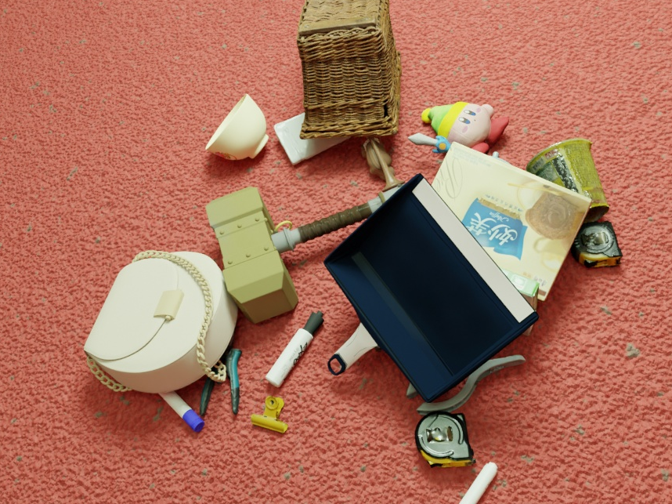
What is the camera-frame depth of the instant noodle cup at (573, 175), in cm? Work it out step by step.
Edge pixels: (538, 152), (606, 212)
True span parallel to the image plane ~ 13.3 cm
Apparent span = sqrt((606 - 538)**2 + (212 - 152)**2) = 91 px
Focal length ~ 720 px
Distance from the camera = focal length * true span / apparent span = 720 * 13.3 / 91 = 105.2 cm
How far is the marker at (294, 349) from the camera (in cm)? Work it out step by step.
Edge pixels: (320, 311), (270, 384)
True span parallel to the image plane ~ 12.8 cm
Apparent span = sqrt((320 - 270)**2 + (384 - 311)**2) = 88 px
Distance from the camera = focal length * true span / apparent span = 720 * 12.8 / 88 = 104.7 cm
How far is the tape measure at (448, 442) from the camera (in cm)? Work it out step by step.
Edge pixels: (415, 439), (468, 439)
True span parallel to the image plane ~ 6.9 cm
Apparent span = 468 - 415 = 53 px
Distance from the camera = focal length * true span / apparent span = 720 * 6.9 / 53 = 93.7 cm
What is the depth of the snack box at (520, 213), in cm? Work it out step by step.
Edge pixels: (431, 182), (570, 248)
True span parallel to the image plane ~ 21.4 cm
Apparent span = sqrt((570 - 431)**2 + (248 - 182)**2) = 154 px
Distance from the camera = focal length * true span / apparent span = 720 * 21.4 / 154 = 100.1 cm
